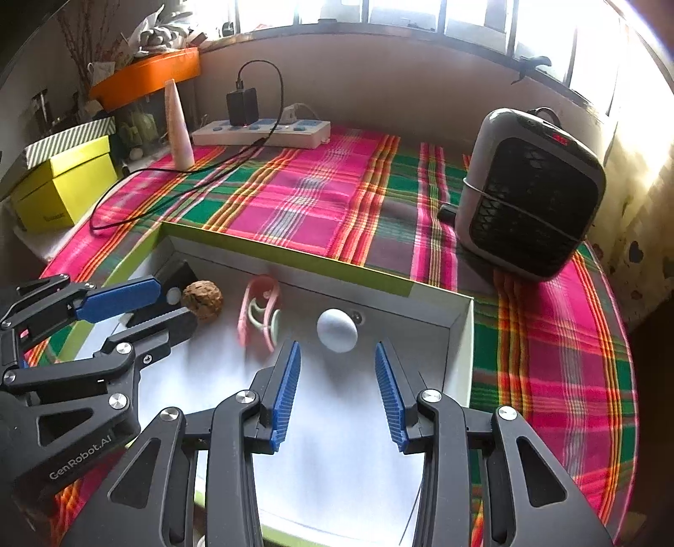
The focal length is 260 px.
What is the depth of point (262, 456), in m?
0.112
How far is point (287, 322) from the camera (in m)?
0.164
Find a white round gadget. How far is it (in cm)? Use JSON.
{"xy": [338, 333], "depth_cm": 13.9}
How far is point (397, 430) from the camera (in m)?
0.073
